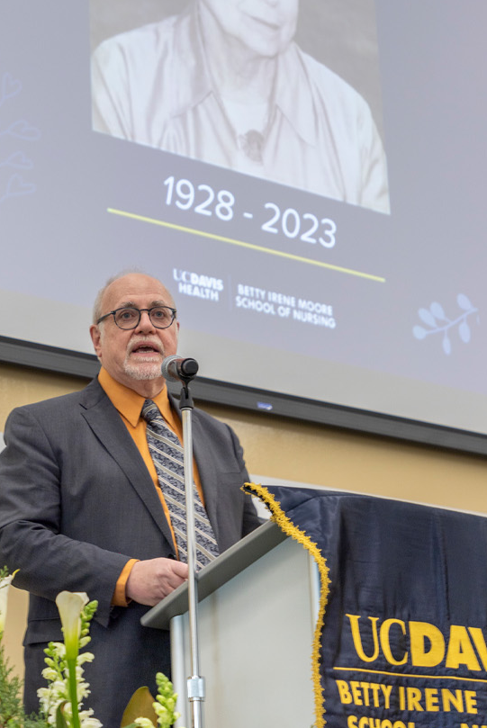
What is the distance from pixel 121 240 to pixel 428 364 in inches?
41.5

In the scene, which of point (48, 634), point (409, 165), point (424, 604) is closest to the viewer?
point (424, 604)

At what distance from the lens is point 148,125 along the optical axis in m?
3.45

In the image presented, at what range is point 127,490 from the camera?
2.41 metres

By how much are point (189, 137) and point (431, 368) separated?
989mm

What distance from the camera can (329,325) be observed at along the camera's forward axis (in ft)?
12.0

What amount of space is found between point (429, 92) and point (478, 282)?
63 cm

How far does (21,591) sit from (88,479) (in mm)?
869

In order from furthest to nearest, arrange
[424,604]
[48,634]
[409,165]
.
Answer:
1. [409,165]
2. [48,634]
3. [424,604]

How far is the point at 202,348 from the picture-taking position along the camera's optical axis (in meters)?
3.39

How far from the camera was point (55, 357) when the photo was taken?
3176 mm

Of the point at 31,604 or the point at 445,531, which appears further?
the point at 31,604

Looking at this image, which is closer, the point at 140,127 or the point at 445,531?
the point at 445,531

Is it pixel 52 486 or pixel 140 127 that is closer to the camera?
pixel 52 486

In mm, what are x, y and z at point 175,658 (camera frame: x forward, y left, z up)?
(2034, 105, -451)

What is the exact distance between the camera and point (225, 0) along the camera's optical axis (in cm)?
375

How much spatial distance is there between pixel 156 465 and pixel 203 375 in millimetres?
923

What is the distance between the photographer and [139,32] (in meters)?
3.49

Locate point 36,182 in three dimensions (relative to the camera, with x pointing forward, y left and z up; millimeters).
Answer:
(3209, 505, 444)

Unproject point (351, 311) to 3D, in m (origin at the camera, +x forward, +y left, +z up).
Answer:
(3.71, -0.30, 0.15)

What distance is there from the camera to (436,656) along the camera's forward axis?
1.83 meters

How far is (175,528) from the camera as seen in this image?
2.39 metres

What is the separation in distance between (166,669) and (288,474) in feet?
4.62
